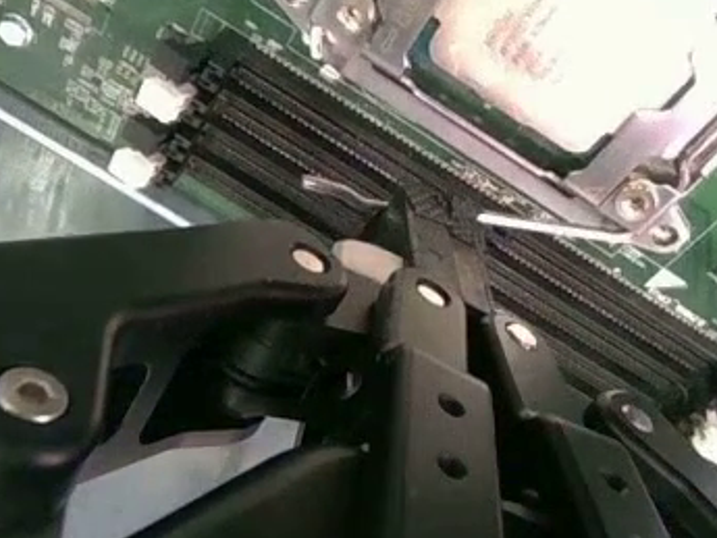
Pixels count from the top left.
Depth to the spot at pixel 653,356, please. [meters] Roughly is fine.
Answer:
~0.20 m
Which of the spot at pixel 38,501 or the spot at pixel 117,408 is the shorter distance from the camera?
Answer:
The spot at pixel 38,501
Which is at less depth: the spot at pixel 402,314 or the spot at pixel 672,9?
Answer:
The spot at pixel 402,314
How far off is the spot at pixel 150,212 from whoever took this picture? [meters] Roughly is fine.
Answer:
~0.20 m
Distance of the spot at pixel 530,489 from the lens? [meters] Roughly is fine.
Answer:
~0.10 m
